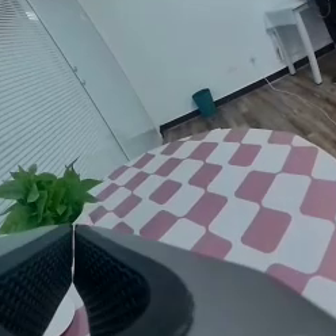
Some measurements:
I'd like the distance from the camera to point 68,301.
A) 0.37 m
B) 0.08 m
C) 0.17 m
A)
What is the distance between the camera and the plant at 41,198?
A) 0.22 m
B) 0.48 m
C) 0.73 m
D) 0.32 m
D)
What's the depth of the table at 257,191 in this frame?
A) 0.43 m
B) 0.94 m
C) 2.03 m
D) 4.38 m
A)
